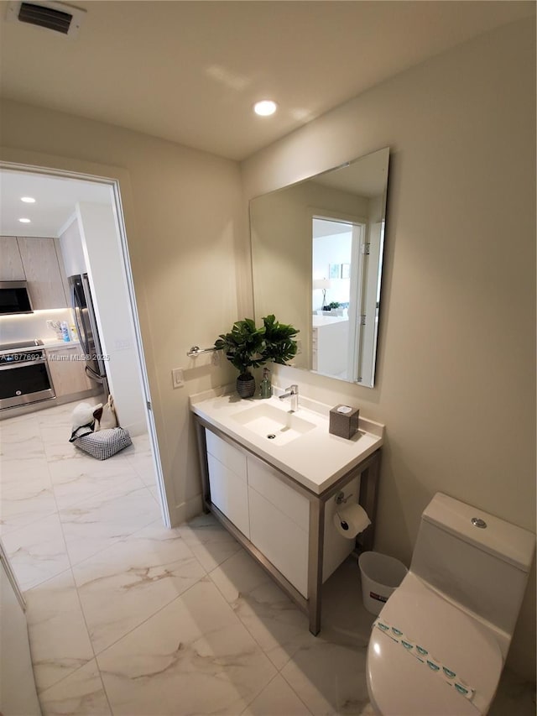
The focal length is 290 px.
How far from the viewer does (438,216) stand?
1156 mm

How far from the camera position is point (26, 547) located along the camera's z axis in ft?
6.43

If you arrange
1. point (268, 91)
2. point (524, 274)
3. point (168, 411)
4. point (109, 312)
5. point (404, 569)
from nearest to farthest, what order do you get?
point (524, 274), point (268, 91), point (404, 569), point (168, 411), point (109, 312)

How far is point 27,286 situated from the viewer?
13.9ft

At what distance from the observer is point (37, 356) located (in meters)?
4.11

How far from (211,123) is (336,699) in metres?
2.66

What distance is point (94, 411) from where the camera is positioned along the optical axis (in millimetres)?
3195

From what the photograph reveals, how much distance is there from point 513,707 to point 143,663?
1.55 m

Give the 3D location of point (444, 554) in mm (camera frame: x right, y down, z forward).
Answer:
(709, 792, 1175)

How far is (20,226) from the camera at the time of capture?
3.74m

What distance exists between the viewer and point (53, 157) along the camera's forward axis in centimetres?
133

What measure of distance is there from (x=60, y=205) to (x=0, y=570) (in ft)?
10.2

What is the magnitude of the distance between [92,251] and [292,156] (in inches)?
89.0

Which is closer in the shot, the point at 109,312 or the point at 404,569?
the point at 404,569

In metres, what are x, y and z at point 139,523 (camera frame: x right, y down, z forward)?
(-0.94, 1.21, 2.13)

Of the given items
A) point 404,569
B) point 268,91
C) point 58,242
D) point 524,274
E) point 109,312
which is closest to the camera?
point 524,274

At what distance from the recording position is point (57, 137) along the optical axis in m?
1.34

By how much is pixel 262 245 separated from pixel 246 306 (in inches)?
17.4

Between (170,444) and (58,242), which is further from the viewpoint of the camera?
(58,242)

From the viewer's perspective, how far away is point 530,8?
0.86 metres

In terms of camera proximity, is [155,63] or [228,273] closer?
[155,63]

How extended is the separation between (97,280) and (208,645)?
3.05m

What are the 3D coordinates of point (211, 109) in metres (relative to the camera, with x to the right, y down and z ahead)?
(-0.26, -1.15, 1.35)
